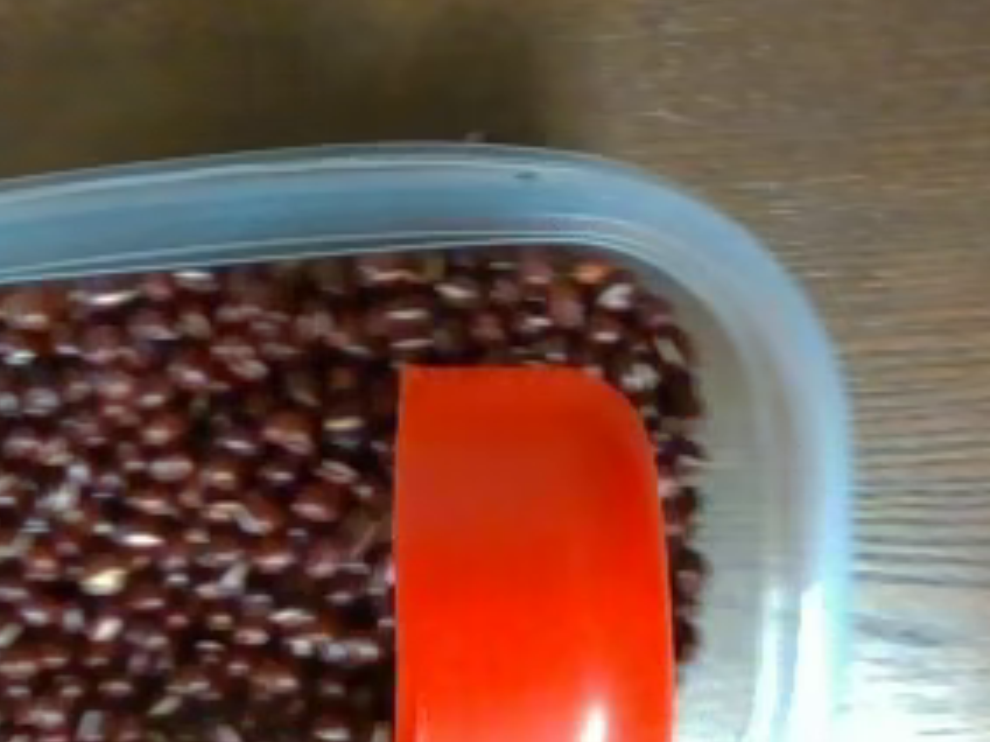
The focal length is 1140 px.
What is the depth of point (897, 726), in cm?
24.8
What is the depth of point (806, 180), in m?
0.215
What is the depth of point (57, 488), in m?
0.168
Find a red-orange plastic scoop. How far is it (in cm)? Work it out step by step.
Position in the image: (529, 544)
Edges: (400, 607), (666, 607)
Apparent size = 666 − 400 = 266 px
True size ≈ 2.8 cm
Depth = focal length × true size ÷ apparent size = 1140 × 2.8 ÷ 266 = 12.0 cm
